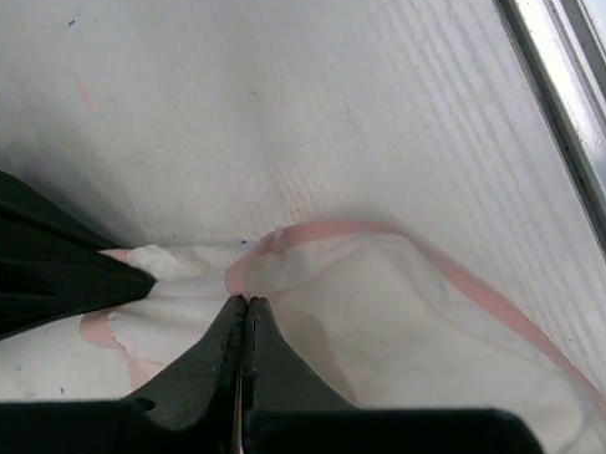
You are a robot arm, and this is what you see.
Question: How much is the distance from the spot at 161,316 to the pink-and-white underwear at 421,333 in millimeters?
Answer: They're about 111 mm apart.

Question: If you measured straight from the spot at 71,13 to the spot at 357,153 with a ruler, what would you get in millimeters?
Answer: Close to 146 mm.

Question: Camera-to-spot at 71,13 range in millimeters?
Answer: The depth is 215 mm.

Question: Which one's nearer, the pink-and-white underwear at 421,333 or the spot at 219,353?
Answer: The spot at 219,353, I think.

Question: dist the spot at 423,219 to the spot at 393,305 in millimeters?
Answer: About 36 mm.

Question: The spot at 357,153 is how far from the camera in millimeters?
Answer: That's 196 mm.

